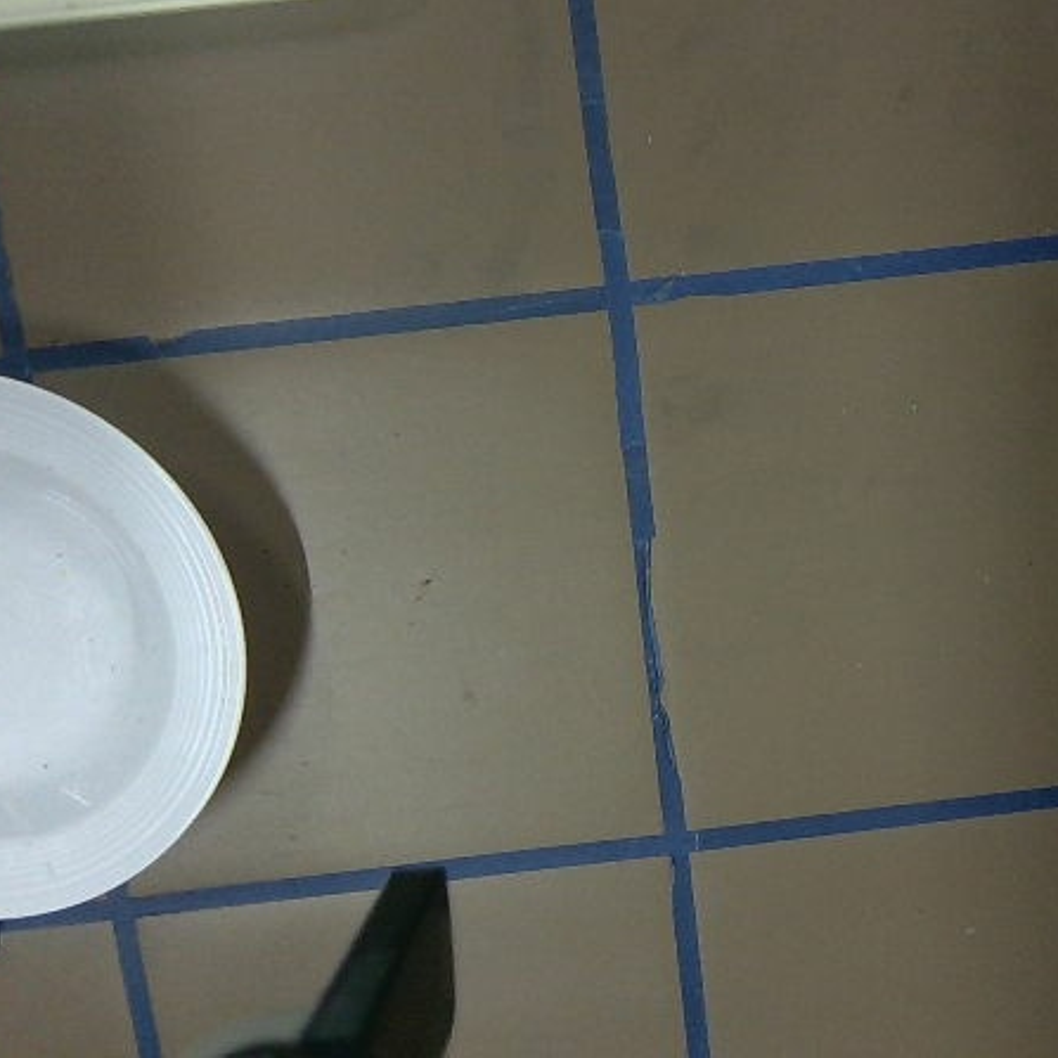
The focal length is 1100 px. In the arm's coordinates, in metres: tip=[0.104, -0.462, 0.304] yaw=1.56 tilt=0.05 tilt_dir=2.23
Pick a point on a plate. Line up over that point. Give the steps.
Plate: pixel (88, 626)
Going straight down, the gripper lands at: (698, 568)
Error right in the picture ≈ -0.255 m
Error up in the picture ≈ -0.016 m
Picture right, in the arm's axes = (cos(yaw), sin(yaw)) = (cos(1.56), sin(1.56)) = (0.011, 1.000)
Picture up, in the arm's axes = (-sin(yaw), cos(yaw)) = (-1.000, 0.011)
Move = error right × picture right + error up × picture up = -0.255 × (0.011, 1.000) + (-0.016) × (-1.000, 0.011) = (0.013, -0.255) m
Target = tip + move = (0.104, -0.462) + (0.013, -0.255) = (0.117, -0.717) m
Distance to move = √(0.013² + (-0.255)²) = 0.255 m
Lined up before the move (within 0.02 m)? 0.255 ≥ 0.02, so no
